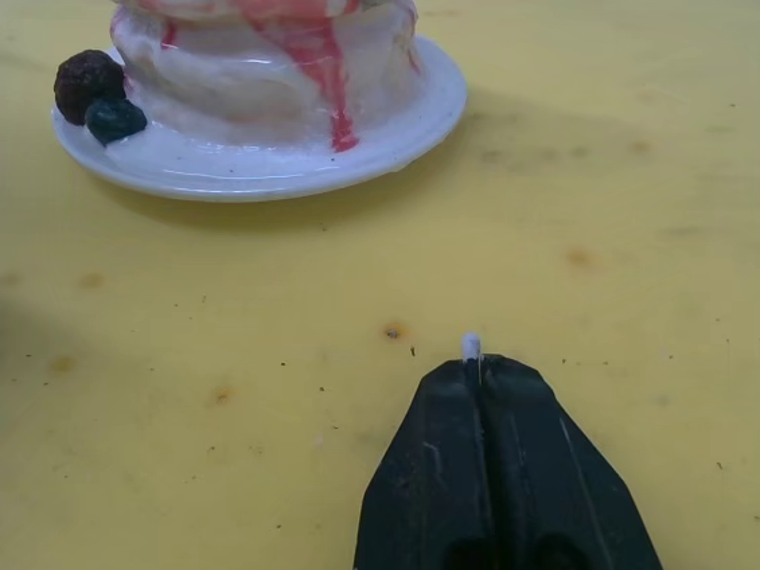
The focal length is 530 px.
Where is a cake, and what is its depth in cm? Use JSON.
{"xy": [234, 73], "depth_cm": 12.4}
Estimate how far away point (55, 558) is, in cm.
8.0
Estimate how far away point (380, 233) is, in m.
0.135
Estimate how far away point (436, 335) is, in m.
0.112
